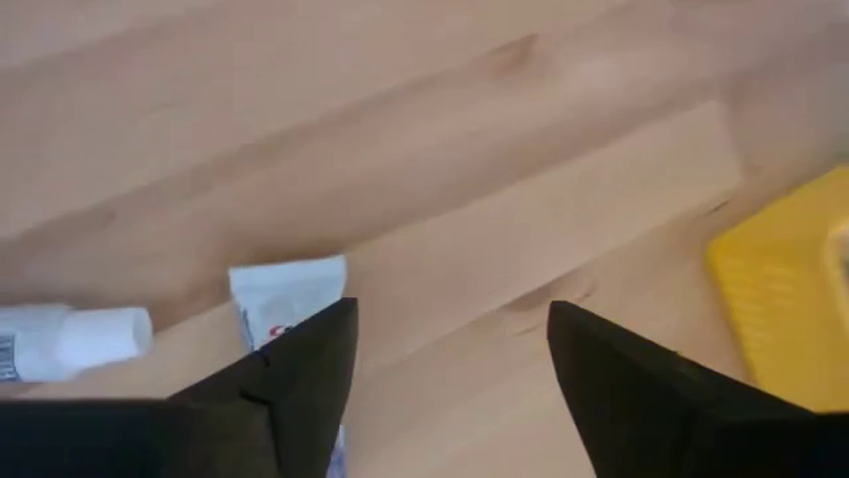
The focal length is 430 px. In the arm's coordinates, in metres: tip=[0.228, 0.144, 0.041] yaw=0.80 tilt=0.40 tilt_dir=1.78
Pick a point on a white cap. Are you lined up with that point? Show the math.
White cap: at (104, 336)
Spot straight below the gripper: (415, 288)
Gap right in the image ≈ -0.098 m
Gap up in the image ≈ -0.010 m
Image right, in the arm's axes = (cos(yaw), sin(yaw)) = (cos(0.80), sin(0.80)) = (0.697, 0.717)
Image up, in the arm's axes = (-sin(yaw), cos(yaw)) = (-0.717, 0.697)
Move = gap right × image right + gap up × image up = -0.098 × (0.697, 0.717) + (-0.010) × (-0.717, 0.697) = (-0.061, -0.077) m
Target = tip + move = (0.228, 0.144) + (-0.061, -0.077) = (0.167, 0.067) m
Length of the move = √((-0.061)² + (-0.077)²) = 0.098 m
Lined up (within 0.02 m)? 0.098 ≥ 0.02, so no
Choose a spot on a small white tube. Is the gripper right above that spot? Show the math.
Small white tube: at (60, 340)
Spot straight below the gripper: (415, 288)
Gap right in the image ≈ -0.108 m
Gap up in the image ≈ -0.010 m
Image right, in the arm's axes = (cos(yaw), sin(yaw)) = (cos(0.80), sin(0.80)) = (0.697, 0.717)
Image up, in the arm's axes = (-sin(yaw), cos(yaw)) = (-0.717, 0.697)
Move = gap right × image right + gap up × image up = -0.108 × (0.697, 0.717) + (-0.010) × (-0.717, 0.697) = (-0.068, -0.084) m
Target = tip + move = (0.228, 0.144) + (-0.068, -0.084) = (0.160, 0.060) m
Length of the move = √((-0.068)² + (-0.084)²) = 0.108 m
Lined up (within 0.02 m)? 0.108 ≥ 0.02, so no
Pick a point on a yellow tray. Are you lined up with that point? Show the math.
Yellow tray: at (776, 258)
Spot straight below the gripper: (415, 288)
Gap right in the image ≈ 0.123 m
Gap up in the image ≈ 0.012 m
Image right, in the arm's axes = (cos(yaw), sin(yaw)) = (cos(0.80), sin(0.80)) = (0.697, 0.717)
Image up, in the arm's axes = (-sin(yaw), cos(yaw)) = (-0.717, 0.697)
Move = gap right × image right + gap up × image up = 0.123 × (0.697, 0.717) + 0.012 × (-0.717, 0.697) = (0.077, 0.097) m
Target = tip + move = (0.228, 0.144) + (0.077, 0.097) = (0.305, 0.241) m
Length of the move = √(0.077² + 0.097²) = 0.124 m
Lined up (within 0.02 m)? 0.124 ≥ 0.02, so no
